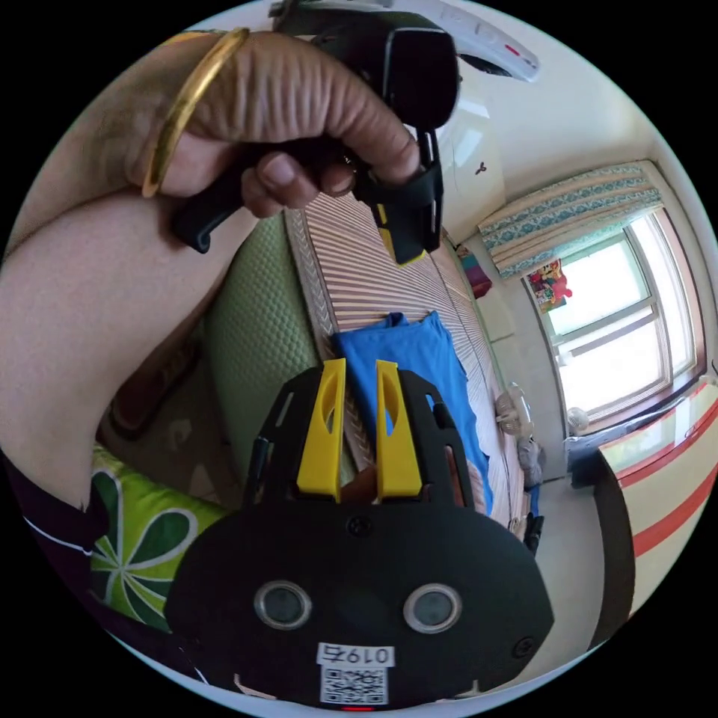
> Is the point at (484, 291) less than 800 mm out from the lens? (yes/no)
no
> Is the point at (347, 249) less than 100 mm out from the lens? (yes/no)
no
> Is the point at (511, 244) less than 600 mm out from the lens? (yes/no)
no
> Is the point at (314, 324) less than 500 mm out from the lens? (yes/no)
yes
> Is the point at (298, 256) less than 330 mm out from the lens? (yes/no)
yes
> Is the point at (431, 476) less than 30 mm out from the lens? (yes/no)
no
